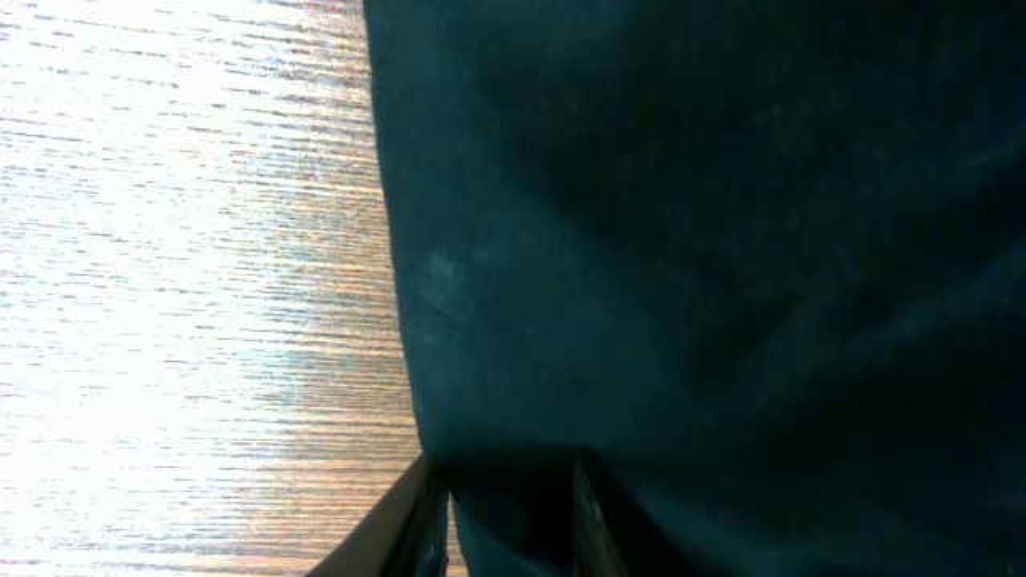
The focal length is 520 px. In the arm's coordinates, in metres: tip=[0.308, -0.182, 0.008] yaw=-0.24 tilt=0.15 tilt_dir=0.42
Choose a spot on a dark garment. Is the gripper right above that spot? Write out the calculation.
Dark garment: pixel (702, 181)
Spot straight below the gripper: (502, 434)
Gap right in the picture ≈ 0.037 m
Gap up in the picture ≈ 0.051 m
Picture right, in the arm's axes = (cos(yaw), sin(yaw)) = (cos(-0.24), sin(-0.24)) = (0.971, -0.238)
Picture up, in the arm's axes = (-sin(yaw), cos(yaw)) = (0.238, 0.971)
Move = gap right × picture right + gap up × picture up = 0.037 × (0.971, -0.238) + 0.051 × (0.238, 0.971) = (0.048, 0.041) m
New position = tip + move = (0.308, -0.182) + (0.048, 0.041) = (0.356, -0.141) m
Length of the move = √(0.048² + 0.041²) = 0.063 m
Lined up (within 0.02 m)? 0.063 ≥ 0.02, so no
